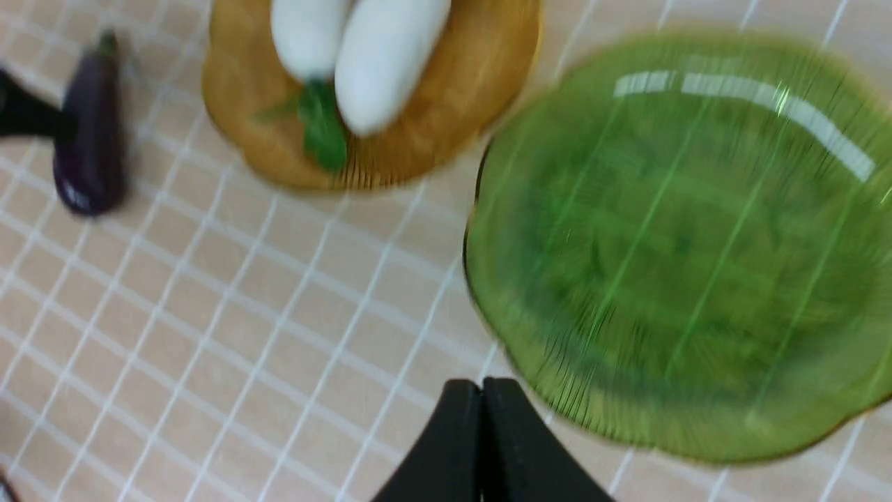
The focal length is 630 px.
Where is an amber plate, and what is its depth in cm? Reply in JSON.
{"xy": [488, 90], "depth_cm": 42.1}
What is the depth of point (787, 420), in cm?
32.4
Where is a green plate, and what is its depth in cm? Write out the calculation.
Location: (683, 243)
Edges: (677, 30), (677, 456)
Apparent size = 456 - 30 = 426 px
Real size: about 23.5 cm
Distance from the camera = focal length * real size / apparent size = 630 * 23.5 / 426 = 34.8 cm
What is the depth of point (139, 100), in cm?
50.8
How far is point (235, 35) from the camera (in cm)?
46.7
